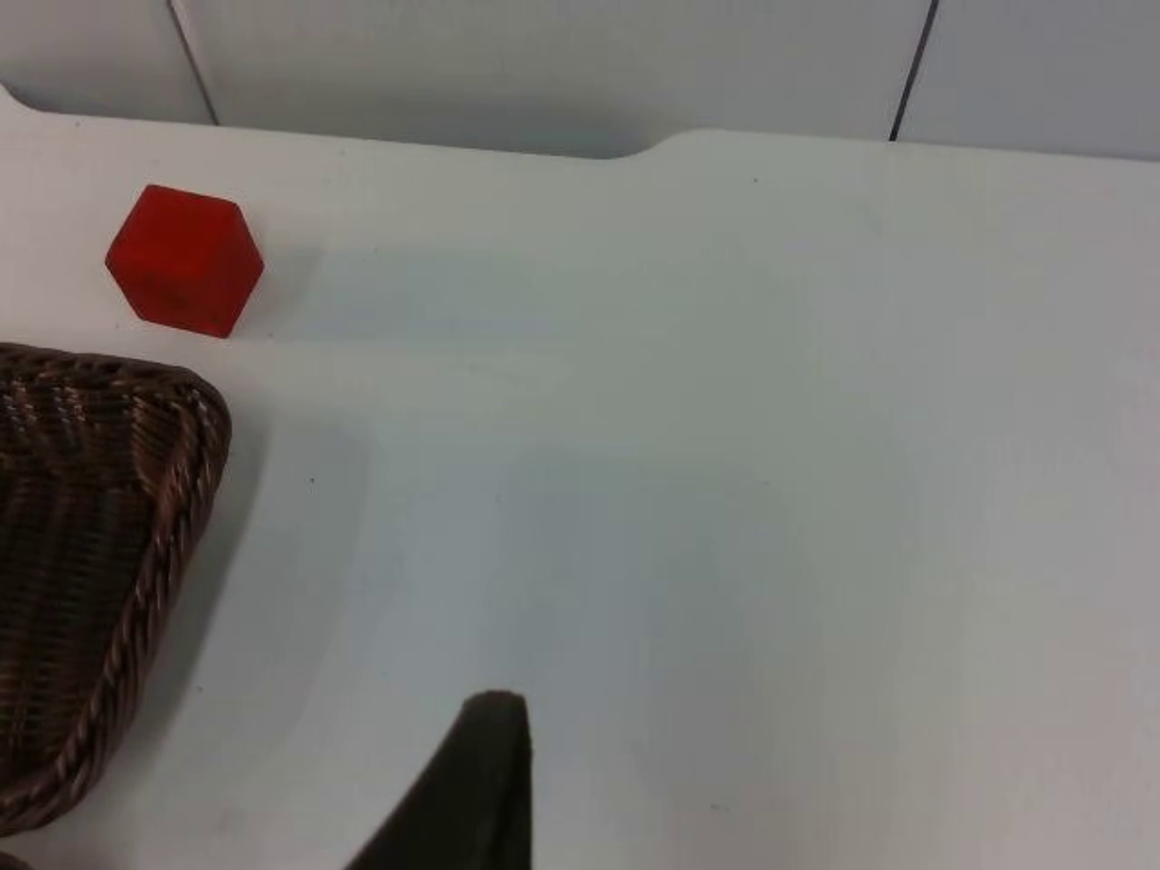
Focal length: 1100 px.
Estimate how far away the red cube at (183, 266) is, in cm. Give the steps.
True size: about 6.7 cm
Edge pixels: (169, 326), (200, 195)
Size in the image = sqrt((200 - 169)^2 + (326 - 195)^2) = 135 px
Depth = focal length * true size / size in the image = 1100 * 6.7 / 135 = 54.6 cm
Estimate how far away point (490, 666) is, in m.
0.472
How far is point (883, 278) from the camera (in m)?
0.571
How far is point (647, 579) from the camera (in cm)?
49.0
